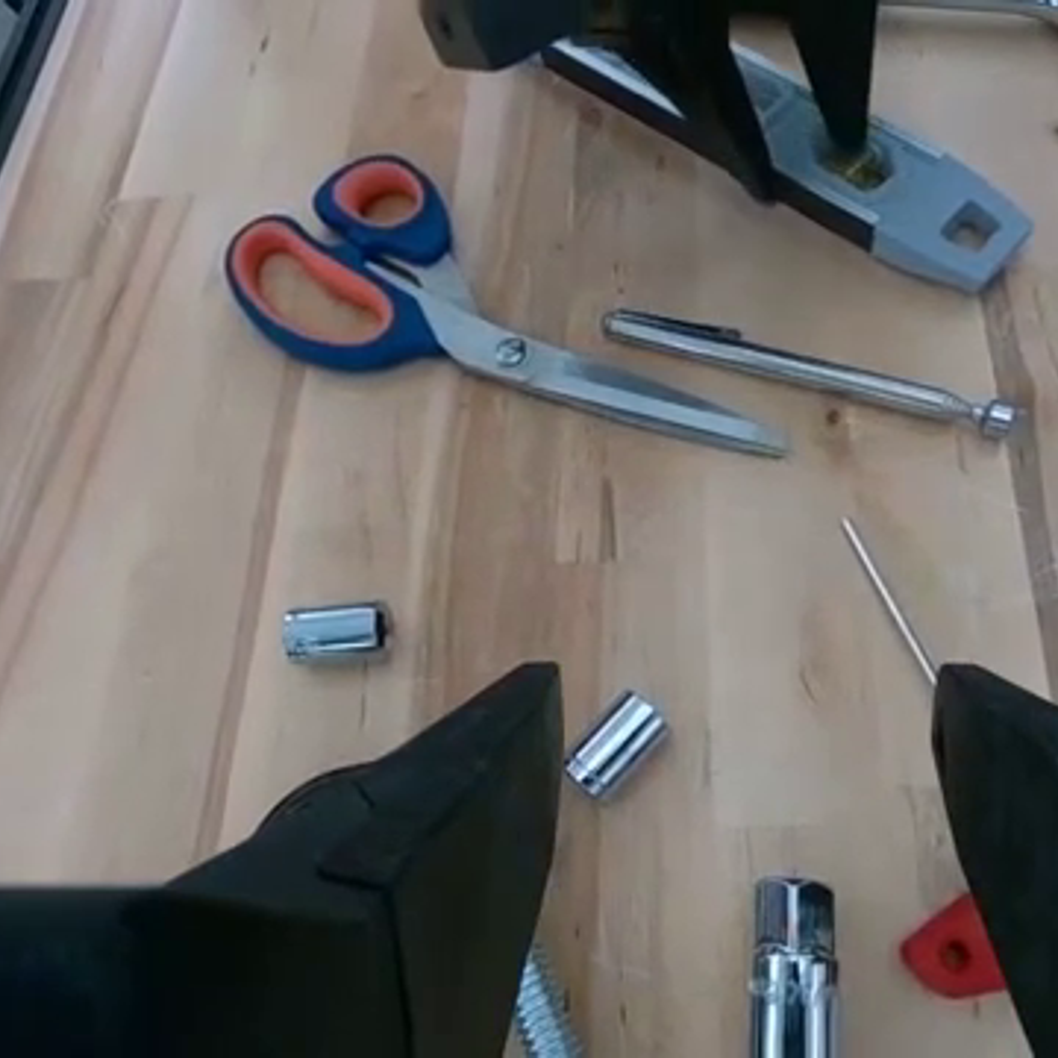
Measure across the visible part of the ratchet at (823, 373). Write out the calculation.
True size: about 13.1 cm
Opposite edges: (603, 316), (1016, 424)
Apparent size = sqrt((1016 - 603)^2 + (424 - 316)^2) = 427 px
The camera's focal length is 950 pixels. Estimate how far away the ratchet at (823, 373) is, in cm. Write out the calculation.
Depth = focal length * true size / apparent size = 950 * 13.1 / 427 = 29.1 cm
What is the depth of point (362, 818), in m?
0.07
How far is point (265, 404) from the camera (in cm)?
31.0
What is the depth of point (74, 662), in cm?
27.5
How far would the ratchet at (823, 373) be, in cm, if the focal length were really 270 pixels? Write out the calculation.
Depth = focal length * true size / apparent size = 270 * 13.1 / 427 = 8.3 cm
